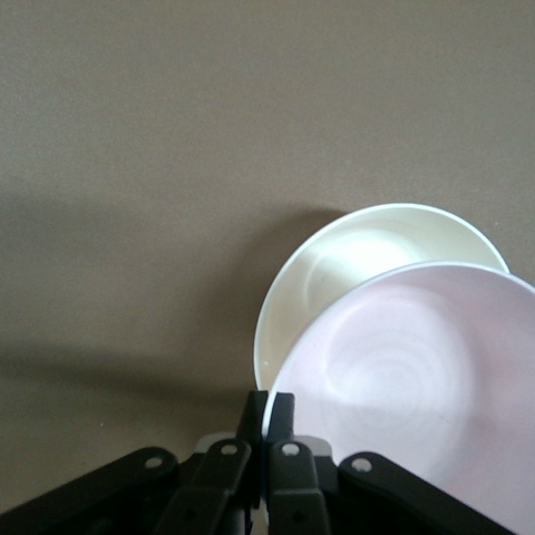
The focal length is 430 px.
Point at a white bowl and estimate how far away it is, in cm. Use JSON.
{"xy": [367, 247], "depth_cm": 21.0}
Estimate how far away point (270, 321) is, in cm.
20.3
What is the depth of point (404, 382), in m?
0.181
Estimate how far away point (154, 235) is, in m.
0.190
